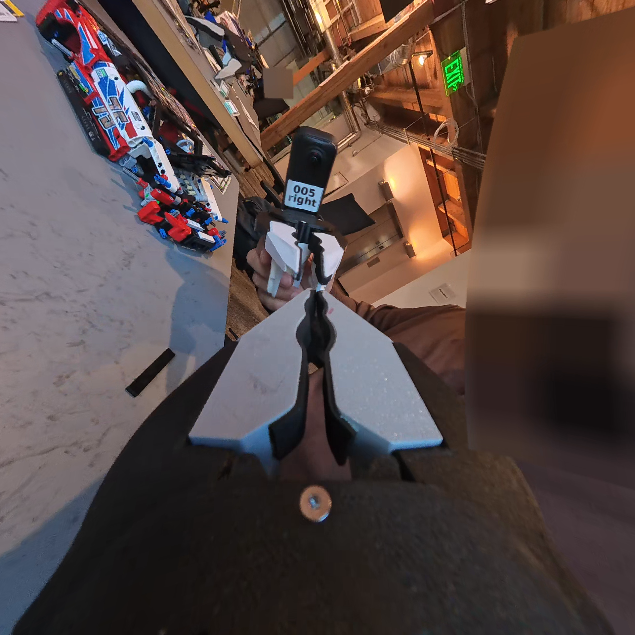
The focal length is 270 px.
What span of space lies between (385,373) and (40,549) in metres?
0.150

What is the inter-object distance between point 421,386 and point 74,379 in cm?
17.5

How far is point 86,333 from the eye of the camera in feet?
0.533

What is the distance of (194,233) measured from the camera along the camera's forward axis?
296 millimetres

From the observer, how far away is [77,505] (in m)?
0.120

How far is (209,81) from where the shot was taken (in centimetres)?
60.1

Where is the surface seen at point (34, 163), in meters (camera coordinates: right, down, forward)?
(-0.204, -0.111, 0.192)

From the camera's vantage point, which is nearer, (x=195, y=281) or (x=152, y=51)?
(x=195, y=281)

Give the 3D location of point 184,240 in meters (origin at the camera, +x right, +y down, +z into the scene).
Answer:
(-0.149, -0.086, 0.297)

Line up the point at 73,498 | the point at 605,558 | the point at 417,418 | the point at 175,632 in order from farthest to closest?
the point at 605,558, the point at 73,498, the point at 417,418, the point at 175,632

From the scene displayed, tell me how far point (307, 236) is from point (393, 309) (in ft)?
0.748

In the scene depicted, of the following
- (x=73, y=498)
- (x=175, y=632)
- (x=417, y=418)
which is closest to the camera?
(x=175, y=632)

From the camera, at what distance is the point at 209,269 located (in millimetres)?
336

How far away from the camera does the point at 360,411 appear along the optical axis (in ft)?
0.234

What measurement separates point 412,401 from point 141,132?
1.133ft

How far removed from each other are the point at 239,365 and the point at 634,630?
0.855ft

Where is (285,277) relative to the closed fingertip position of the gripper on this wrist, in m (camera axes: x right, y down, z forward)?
(-0.033, -0.027, 0.128)

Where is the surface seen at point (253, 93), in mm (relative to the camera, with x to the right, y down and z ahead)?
(-735, -2590, 3075)

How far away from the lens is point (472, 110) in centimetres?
362.6

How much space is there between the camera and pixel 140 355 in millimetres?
186

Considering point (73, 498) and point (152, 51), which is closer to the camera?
point (73, 498)

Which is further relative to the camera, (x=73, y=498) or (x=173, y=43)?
(x=173, y=43)

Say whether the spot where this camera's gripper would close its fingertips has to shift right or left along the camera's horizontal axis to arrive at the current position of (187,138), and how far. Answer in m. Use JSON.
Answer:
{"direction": "left", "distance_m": 0.164}

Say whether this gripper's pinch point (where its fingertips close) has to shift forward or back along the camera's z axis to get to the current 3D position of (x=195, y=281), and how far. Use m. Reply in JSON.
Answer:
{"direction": "forward", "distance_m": 0.141}

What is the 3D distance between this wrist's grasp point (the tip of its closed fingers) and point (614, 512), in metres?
0.255

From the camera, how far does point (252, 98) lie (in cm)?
300.8

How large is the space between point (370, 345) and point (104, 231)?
0.240m
